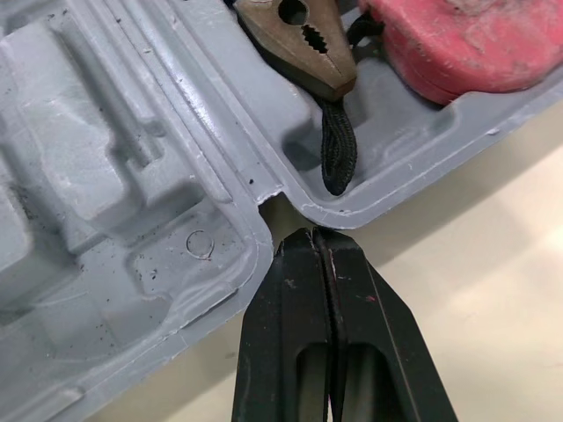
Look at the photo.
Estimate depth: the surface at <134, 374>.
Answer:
8.0 centimeters
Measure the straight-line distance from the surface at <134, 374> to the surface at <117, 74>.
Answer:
8.3 centimeters
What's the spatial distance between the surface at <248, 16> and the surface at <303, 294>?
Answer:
8.4 centimeters
